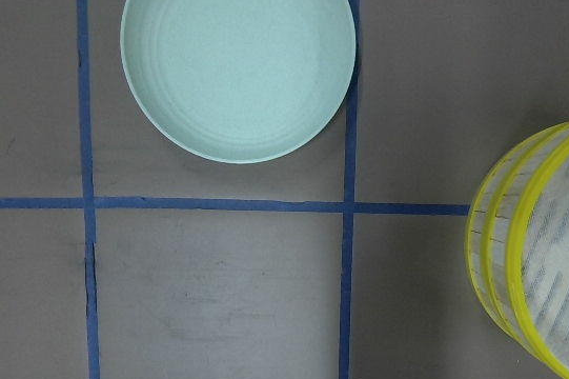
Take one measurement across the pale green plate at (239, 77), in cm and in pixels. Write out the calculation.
Real size ≈ 19.0 cm
Edge pixels: (127, 80), (349, 80)
Size in the image = 349 - 127 = 222 px
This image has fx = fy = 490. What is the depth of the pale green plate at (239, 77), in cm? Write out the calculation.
Depth = focal length * real size / size in the image = 490 * 19.0 / 222 = 41.9 cm
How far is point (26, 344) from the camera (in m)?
0.469
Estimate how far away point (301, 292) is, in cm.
46.8
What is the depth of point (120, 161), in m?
0.450
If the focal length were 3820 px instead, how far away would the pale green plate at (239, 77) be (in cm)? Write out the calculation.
Depth = focal length * real size / size in the image = 3820 * 19.0 / 222 = 326.9 cm
